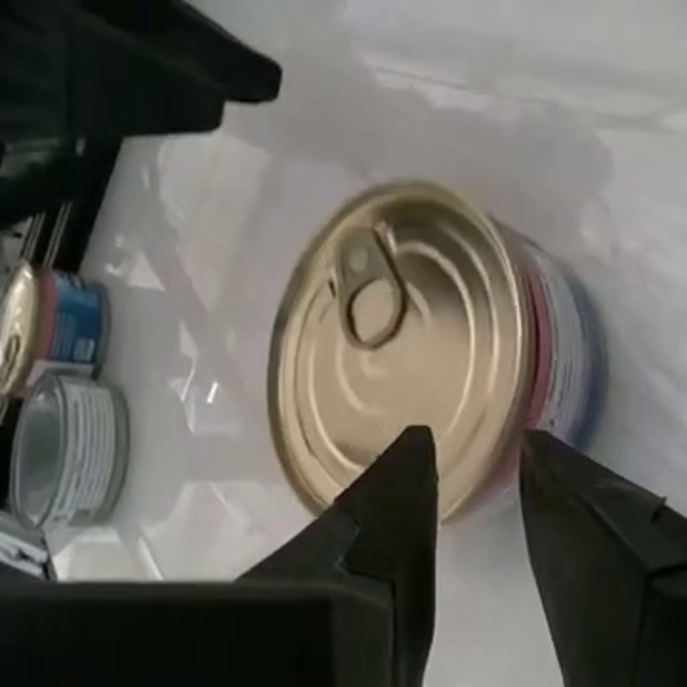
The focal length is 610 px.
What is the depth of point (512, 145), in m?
0.185
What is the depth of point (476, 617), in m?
0.169
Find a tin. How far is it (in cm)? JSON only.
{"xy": [437, 333], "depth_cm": 14.1}
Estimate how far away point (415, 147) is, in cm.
21.5
